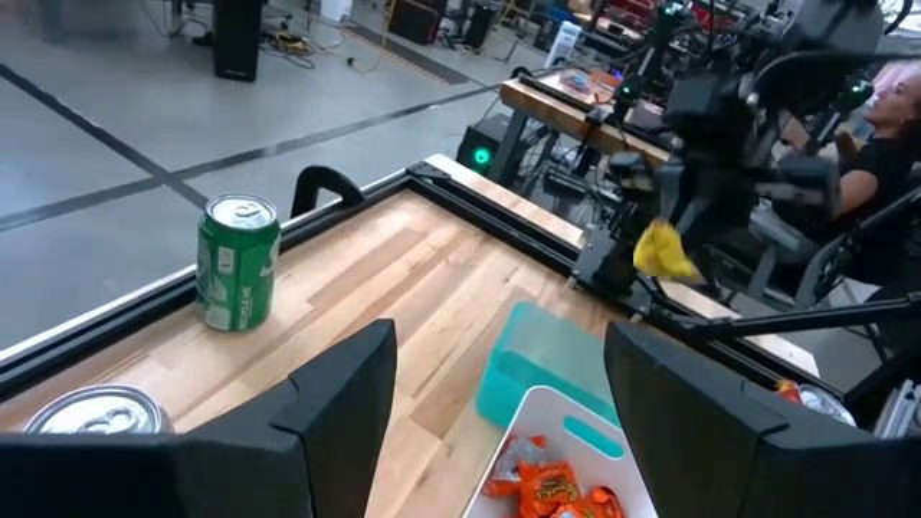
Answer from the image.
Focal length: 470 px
[request] After rotating the image 360 degrees, does the green can near [238, 229] appear to the left of the yellow candy packet near [659, 258]?
[reply] Yes.
[request] Which way should a virtual pan shift the view, right or left, so that the silver soda can near [104, 409] drifts toward the edge?
[reply] Right.
[request] Which direction, right or left, do you sweep the yellow candy packet near [659, 258] to get it farther from the gripper, as the camera sees it?
[reply] Right.
[request] To get closer to the silver soda can near [104, 409], which way should the gripper slide sideways in the camera's view, left or right?
[reply] Left.
[request] From the camera's view, which side of the gripper, left or right, is opposite the side the green can near [238, 229] is on?
[reply] Right.
